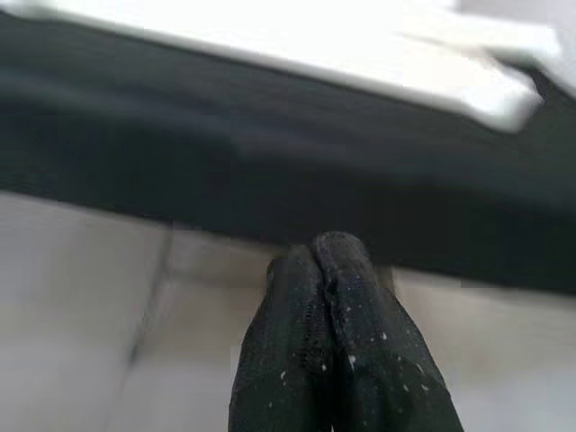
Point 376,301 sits 66 mm from the camera.
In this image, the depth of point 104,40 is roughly 310 mm.
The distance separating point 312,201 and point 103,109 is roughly 159 mm.
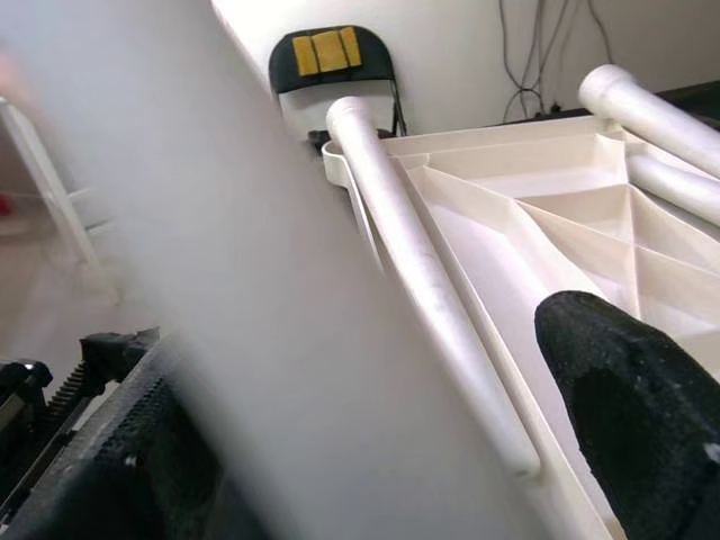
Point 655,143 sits 398 mm from the camera.
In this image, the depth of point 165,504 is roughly 64 mm.
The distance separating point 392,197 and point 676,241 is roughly 194 mm.
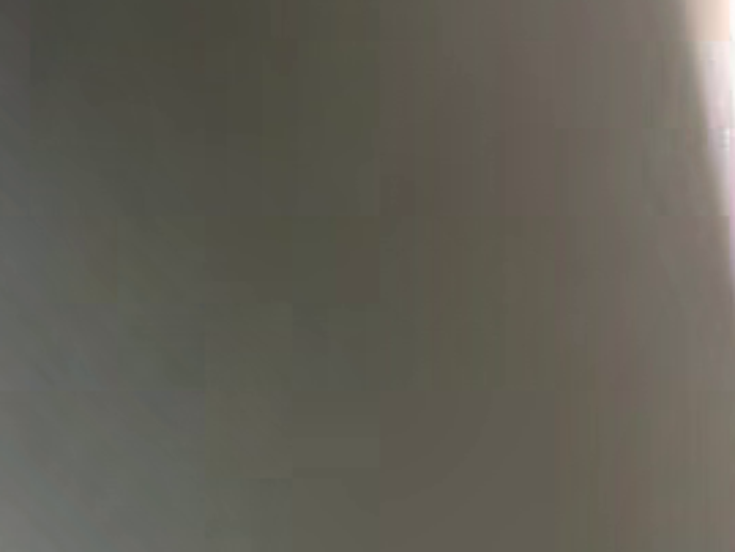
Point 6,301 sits 57 mm from the camera.
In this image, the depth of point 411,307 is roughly 57 mm.
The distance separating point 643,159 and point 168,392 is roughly 30 mm.
